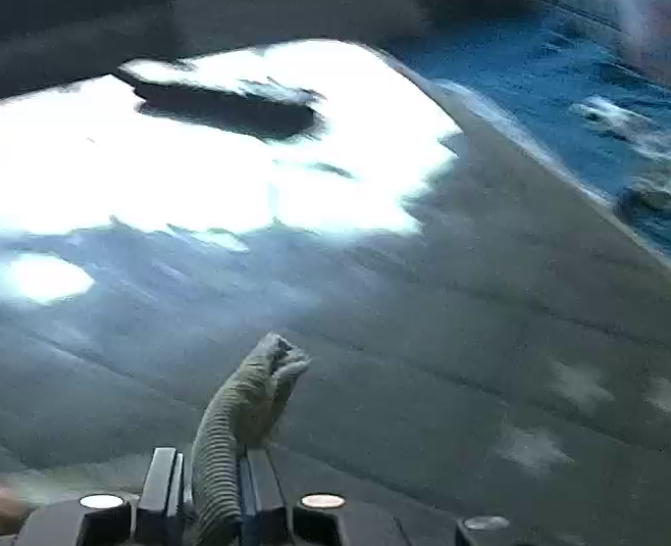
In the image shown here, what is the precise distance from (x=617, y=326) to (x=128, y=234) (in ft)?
0.782

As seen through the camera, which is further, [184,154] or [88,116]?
[88,116]

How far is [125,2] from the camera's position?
5.681 feet

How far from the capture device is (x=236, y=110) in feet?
1.657

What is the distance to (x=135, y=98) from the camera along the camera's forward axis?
559 mm

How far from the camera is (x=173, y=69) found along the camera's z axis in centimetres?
56.2

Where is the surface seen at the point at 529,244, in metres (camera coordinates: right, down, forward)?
(0.092, -0.013, 0.348)

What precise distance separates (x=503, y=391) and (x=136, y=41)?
1715 mm

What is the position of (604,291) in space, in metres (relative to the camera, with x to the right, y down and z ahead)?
(0.117, 0.008, 0.315)

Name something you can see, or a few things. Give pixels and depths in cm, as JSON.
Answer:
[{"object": "table", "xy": [310, 294], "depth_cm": 32.2}]

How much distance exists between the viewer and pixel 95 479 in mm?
232

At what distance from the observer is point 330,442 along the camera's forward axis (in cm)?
24.8

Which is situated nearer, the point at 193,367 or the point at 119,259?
the point at 193,367

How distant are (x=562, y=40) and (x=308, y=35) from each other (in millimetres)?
599

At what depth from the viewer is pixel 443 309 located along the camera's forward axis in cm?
30.9

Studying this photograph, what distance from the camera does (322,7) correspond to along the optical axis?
173.5 centimetres

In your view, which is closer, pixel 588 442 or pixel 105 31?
pixel 588 442

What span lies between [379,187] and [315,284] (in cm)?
9.7
